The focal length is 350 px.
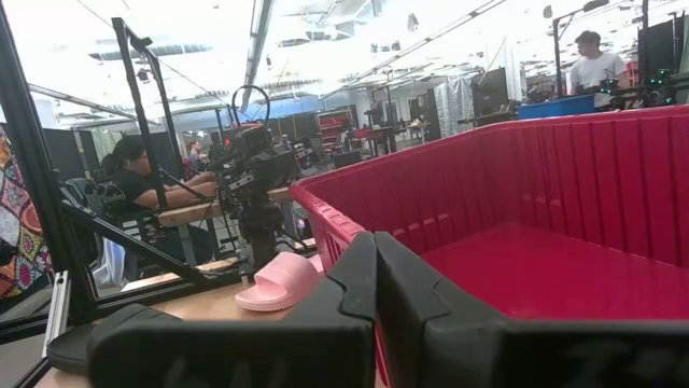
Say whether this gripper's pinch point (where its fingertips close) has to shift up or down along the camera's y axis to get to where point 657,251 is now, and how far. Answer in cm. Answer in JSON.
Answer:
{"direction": "down", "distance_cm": 5.8}

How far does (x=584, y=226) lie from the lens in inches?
21.64

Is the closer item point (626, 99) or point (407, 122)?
point (626, 99)

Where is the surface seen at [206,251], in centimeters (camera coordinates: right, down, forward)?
(-97.4, 40.7, 242.9)

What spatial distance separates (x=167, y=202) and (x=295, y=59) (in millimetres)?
4434

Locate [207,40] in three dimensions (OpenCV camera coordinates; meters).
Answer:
(-2.187, -2.424, 5.472)

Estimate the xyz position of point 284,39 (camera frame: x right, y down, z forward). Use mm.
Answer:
(-1017, -2592, 5828)

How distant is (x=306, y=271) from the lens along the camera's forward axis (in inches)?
24.82

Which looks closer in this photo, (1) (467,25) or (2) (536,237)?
(2) (536,237)

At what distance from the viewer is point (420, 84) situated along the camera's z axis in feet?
20.51

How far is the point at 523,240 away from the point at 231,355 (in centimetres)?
67.3

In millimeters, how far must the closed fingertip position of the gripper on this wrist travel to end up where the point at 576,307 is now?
433

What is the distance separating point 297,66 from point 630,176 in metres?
6.01

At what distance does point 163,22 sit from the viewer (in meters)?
5.25

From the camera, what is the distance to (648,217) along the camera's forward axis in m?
0.45

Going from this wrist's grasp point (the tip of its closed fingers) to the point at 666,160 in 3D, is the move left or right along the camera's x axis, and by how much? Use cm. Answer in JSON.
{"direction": "right", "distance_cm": 37.6}

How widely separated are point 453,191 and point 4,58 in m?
0.83

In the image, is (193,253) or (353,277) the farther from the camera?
(193,253)

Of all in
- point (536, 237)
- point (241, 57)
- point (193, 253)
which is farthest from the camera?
point (241, 57)

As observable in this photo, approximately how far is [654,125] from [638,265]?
187 millimetres

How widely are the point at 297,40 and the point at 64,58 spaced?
3314mm

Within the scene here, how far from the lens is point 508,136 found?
2.160 feet

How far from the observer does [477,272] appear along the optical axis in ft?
1.84

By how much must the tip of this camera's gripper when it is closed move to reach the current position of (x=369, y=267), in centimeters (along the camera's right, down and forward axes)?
(-0.5, -0.1, -2.8)

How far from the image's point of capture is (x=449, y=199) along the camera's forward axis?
2.216 ft

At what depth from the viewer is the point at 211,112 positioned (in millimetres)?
5591

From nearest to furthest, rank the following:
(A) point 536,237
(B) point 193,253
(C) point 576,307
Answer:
(C) point 576,307
(A) point 536,237
(B) point 193,253
